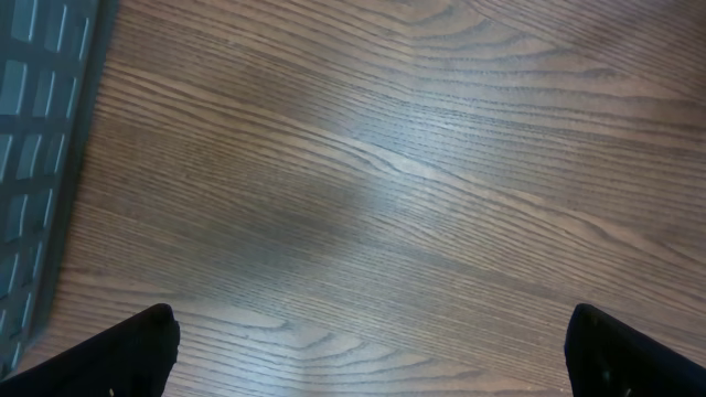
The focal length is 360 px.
Let me know the depth of pixel (389, 280). Report lengths in millimetres.
305
Let me know the depth of pixel (73, 357). Report lengths in millimetres.
65
Let me know the depth of pixel (292, 55). Report lengths in millimetres.
272
Let me know the depth of pixel (596, 97). Report lengths in millimetres.
296
